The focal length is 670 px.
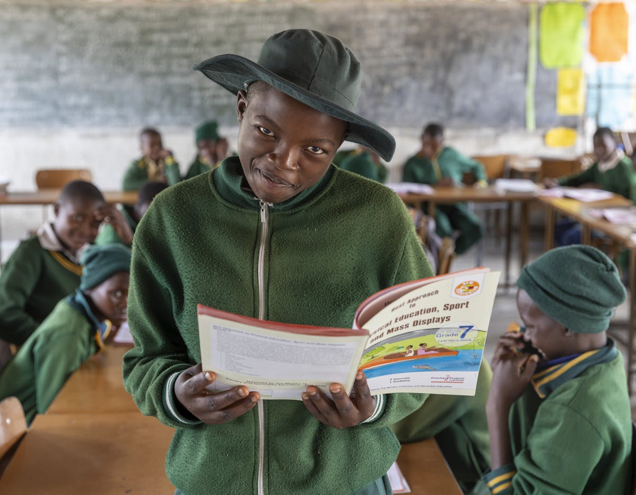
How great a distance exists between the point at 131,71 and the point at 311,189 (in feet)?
21.0

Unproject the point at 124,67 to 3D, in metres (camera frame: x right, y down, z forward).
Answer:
(-1.94, -1.81, 6.75)

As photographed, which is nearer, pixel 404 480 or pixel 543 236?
pixel 404 480

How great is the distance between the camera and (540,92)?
22.7ft

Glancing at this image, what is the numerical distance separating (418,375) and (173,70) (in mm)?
6442

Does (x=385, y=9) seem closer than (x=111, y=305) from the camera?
No

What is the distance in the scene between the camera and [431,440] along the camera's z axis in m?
1.60

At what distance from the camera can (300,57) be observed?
81 cm

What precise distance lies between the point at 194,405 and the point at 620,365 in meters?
1.14

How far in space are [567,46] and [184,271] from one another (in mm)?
6857

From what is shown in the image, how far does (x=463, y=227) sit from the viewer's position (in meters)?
5.51

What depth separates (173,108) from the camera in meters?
6.87

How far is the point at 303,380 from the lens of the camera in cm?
79

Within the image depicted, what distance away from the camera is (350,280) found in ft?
2.85

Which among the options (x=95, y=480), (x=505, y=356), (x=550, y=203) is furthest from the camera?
(x=550, y=203)

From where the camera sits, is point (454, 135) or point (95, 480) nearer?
point (95, 480)

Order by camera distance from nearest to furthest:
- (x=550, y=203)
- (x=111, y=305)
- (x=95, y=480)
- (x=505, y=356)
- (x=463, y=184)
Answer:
(x=95, y=480)
(x=505, y=356)
(x=111, y=305)
(x=550, y=203)
(x=463, y=184)

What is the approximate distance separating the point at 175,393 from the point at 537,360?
1090 millimetres

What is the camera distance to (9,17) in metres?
6.55

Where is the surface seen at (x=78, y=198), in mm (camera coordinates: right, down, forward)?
(-1054, -215, 2968)

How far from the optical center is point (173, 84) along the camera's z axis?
6.83m

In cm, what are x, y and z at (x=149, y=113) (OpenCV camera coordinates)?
(-171, -137, 686)

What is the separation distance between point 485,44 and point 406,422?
19.7 ft
